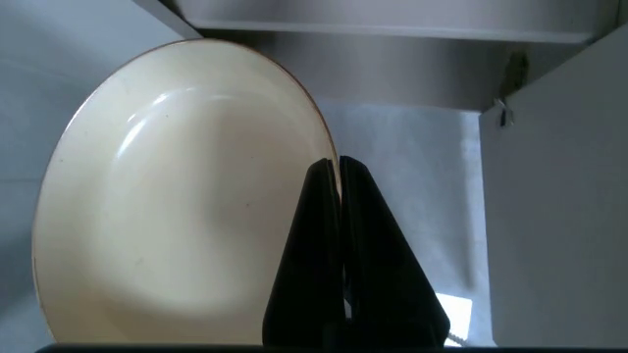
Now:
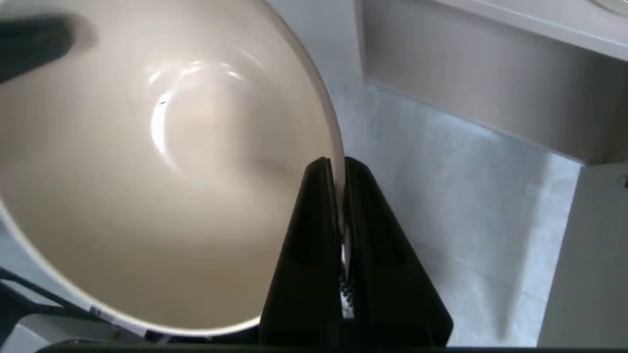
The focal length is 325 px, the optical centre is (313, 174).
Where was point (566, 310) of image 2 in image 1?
[497, 246]
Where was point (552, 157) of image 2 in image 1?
[466, 112]
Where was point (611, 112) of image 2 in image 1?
[486, 62]
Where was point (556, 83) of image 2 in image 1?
[434, 50]
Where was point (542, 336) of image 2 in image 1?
[490, 276]
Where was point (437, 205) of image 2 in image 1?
[379, 185]
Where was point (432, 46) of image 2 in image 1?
[321, 49]
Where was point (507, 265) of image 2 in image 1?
[456, 220]
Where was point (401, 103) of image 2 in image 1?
[322, 103]
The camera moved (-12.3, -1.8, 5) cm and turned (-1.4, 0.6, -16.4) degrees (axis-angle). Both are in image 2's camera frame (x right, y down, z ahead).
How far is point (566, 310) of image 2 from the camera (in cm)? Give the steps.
Match in image 1: (497, 246)
Lens distortion: small
Without the rotation = (497, 246) rotated by (1.4, -0.6, 16.4) degrees = (465, 285)
Shift in x = 465 - 566 = -101 px
Pixels from centre = 465 - 313 = 152 px
Depth = (focal length * move right - pixels from centre * move ahead) / shift = (325 * (-12.3) - 152 * 5) / (-101) = (-3997.5 - 760) / (-101) = -4757.5 / (-101) = 47.1 cm
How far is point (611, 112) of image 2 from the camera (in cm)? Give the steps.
Match in image 1: (486, 62)
Lens distortion: small
Without the rotation = (486, 62) rotated by (1.4, -0.6, 16.4) degrees = (509, 107)
Shift in x = 509 - 611 = -102 px
Pixels from centre = 509 - 313 = 196 px
Depth = (focal length * move right - pixels from centre * move ahead) / shift = (325 * (-12.3) - 196 * 5) / (-102) = (-3997.5 - 980) / (-102) = -4977.5 / (-102) = 48.8 cm
